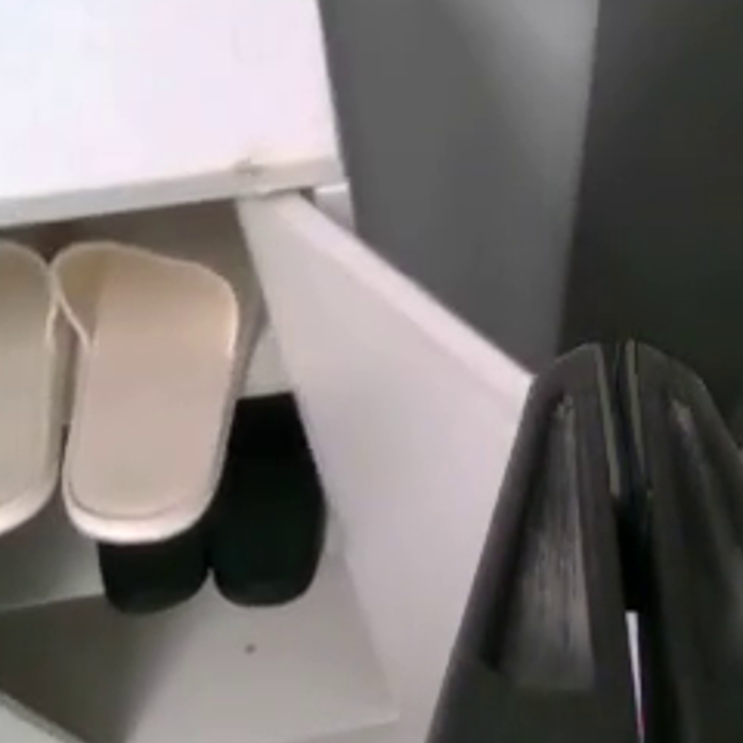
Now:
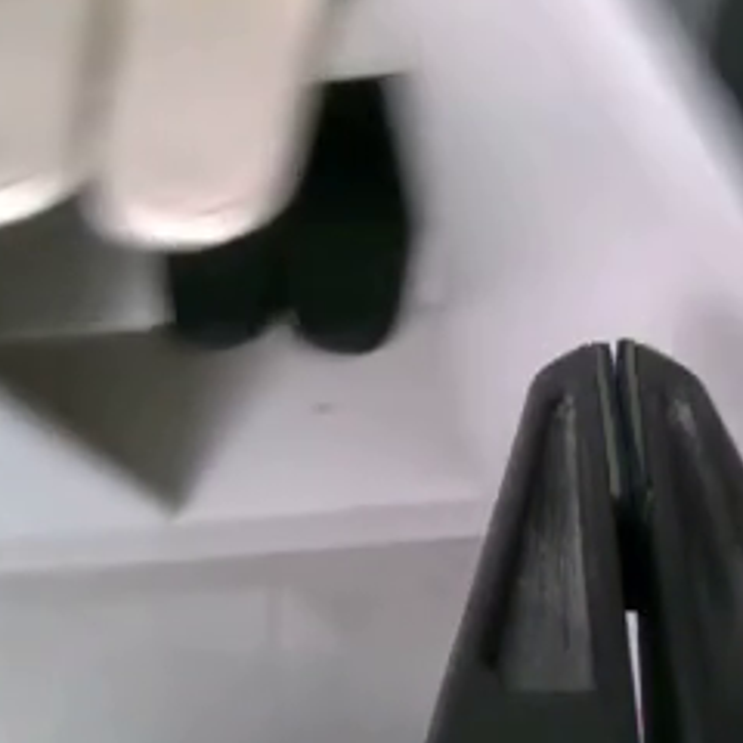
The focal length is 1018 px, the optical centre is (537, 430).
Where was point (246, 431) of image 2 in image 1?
[177, 680]
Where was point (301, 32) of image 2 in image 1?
[235, 363]
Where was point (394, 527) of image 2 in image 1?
out of view
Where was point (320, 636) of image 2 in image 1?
out of view
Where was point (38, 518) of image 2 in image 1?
out of view
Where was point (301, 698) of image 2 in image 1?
out of view
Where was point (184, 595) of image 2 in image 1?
out of view
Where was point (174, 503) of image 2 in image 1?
out of view
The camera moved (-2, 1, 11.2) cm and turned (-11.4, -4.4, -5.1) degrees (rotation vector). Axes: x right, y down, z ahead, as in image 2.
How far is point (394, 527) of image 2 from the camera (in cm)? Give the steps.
Same point in image 1: out of view, so can't triangulate
Estimated depth ≈ 99.6 cm
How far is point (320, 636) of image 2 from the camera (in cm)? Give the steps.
Same point in image 1: out of view, so can't triangulate
Estimated depth ≈ 99.2 cm
